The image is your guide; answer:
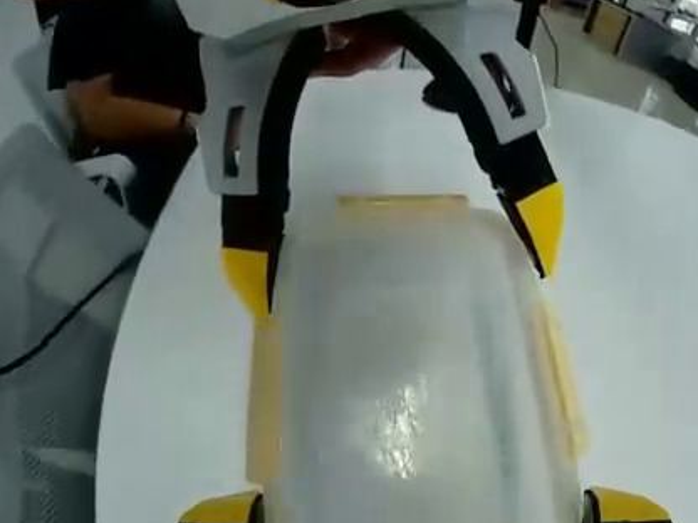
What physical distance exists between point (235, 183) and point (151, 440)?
16.1 cm

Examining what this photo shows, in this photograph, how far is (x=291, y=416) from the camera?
150 mm

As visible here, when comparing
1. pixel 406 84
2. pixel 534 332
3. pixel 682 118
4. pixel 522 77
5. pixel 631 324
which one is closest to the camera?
pixel 522 77

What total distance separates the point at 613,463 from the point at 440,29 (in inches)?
9.19

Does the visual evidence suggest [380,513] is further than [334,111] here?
No

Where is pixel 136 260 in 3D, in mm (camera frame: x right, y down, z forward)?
(-185, -10, 270)

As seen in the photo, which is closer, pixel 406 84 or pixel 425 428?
pixel 425 428

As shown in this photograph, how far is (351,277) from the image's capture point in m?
0.18

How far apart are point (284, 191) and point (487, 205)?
0.585 feet

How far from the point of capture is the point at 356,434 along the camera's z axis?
13.7 centimetres

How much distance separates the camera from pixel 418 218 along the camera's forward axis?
0.655 feet

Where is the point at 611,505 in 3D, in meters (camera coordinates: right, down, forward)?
(0.070, 0.065, 0.060)

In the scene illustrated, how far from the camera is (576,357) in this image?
0.595 feet

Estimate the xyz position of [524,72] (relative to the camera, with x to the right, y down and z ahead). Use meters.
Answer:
(0.056, -0.071, 0.103)

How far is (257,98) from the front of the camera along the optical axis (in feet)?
0.38

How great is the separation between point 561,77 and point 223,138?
3.00 meters

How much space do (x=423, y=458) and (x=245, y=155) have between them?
0.14 metres

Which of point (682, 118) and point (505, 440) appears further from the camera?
point (682, 118)

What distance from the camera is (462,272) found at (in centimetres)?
17.6

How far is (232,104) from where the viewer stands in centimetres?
11.8

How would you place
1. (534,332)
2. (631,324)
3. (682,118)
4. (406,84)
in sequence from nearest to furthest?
(534,332) → (631,324) → (406,84) → (682,118)

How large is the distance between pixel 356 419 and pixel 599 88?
10.680ft

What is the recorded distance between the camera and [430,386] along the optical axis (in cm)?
14.5
